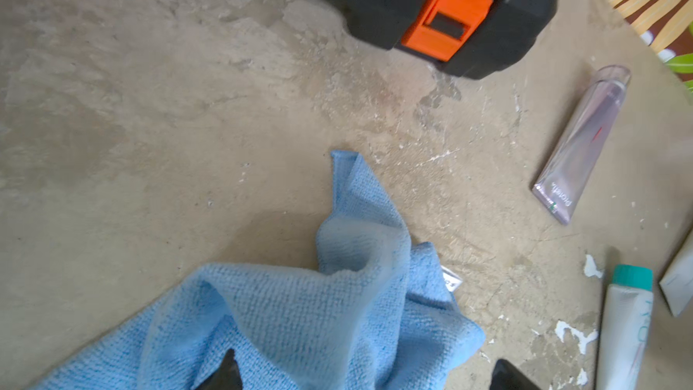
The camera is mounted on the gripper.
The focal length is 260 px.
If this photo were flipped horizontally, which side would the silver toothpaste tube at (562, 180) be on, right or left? left
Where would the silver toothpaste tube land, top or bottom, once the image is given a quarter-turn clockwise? bottom
